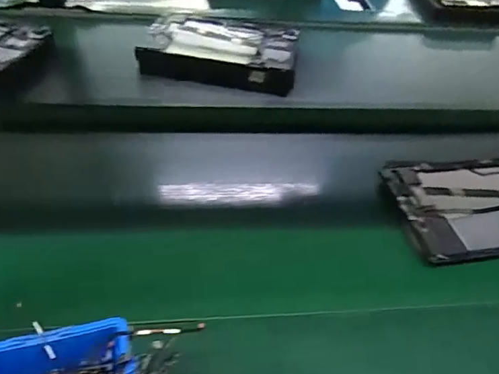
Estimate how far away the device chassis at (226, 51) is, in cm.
73.8
